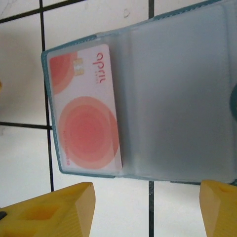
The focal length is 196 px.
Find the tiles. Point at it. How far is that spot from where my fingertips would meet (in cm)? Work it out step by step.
Where the fingertips would meet: at (146, 192), depth ≈ 9.3 cm
Tiles: at (14, 59), depth ≈ 18.4 cm
Ahead = object depth − fingertip depth = 18.4 − 9.3 = 9.1 cm
Right of the fingertips ≈ -12.3 cm
Down from the fingertips ≈ -9.2 cm
Distance = √(ahead² + right² + down²) = √(9.1² + (-12.3)² + (-9.2)²) = 17.9 cm
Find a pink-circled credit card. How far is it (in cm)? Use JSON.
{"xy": [85, 126], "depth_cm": 14.1}
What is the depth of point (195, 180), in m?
0.12
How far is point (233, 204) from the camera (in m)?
0.07
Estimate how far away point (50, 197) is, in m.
0.07
